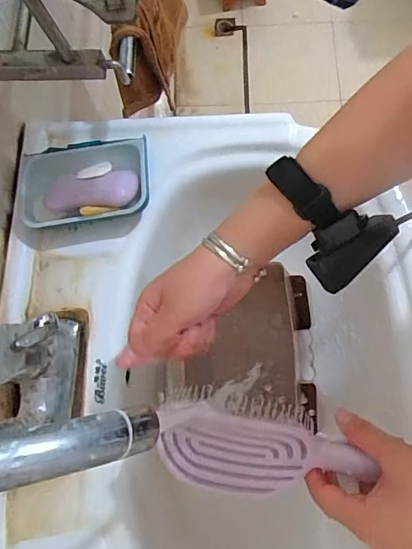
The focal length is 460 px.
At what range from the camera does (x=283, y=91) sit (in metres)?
1.671

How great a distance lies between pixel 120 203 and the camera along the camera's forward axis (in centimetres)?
48.8

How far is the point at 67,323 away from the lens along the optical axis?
50.2 cm

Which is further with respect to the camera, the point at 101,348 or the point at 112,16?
the point at 101,348

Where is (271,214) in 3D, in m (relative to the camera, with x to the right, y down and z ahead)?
(0.049, -0.046, 0.335)

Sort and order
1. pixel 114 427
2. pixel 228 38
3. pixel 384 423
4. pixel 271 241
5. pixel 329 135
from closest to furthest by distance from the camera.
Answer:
pixel 114 427, pixel 329 135, pixel 271 241, pixel 384 423, pixel 228 38

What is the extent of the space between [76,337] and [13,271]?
0.106 m

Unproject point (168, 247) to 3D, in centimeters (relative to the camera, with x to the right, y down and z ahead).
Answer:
(-4.3, -3.8, 58.2)

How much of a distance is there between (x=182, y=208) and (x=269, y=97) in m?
1.275

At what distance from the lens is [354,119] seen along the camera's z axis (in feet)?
0.996

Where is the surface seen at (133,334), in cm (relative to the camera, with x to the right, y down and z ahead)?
(-5.4, 4.3, 38.8)

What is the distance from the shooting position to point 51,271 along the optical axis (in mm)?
537

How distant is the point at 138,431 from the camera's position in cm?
25.1

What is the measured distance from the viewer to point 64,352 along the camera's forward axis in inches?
18.99

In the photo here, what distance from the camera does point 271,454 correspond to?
35.4 cm

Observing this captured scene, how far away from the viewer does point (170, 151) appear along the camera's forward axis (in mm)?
535

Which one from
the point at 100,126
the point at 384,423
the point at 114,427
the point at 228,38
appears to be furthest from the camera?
the point at 228,38

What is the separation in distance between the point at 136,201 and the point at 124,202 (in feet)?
0.042

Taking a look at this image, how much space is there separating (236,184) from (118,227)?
142 millimetres

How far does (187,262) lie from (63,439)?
17.1cm

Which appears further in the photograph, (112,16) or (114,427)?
(112,16)

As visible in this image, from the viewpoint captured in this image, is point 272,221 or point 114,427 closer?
point 114,427

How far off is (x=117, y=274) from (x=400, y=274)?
305mm
